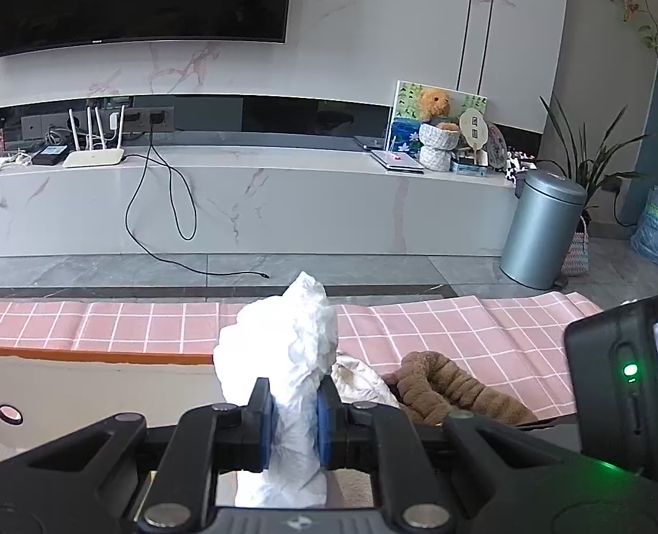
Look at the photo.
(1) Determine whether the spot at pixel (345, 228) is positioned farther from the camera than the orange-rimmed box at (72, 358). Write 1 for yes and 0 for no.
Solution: 1
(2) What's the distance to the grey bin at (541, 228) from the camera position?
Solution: about 1.45 m
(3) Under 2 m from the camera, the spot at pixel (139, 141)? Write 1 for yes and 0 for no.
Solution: 1
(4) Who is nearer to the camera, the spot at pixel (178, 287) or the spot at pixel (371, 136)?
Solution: the spot at pixel (178, 287)
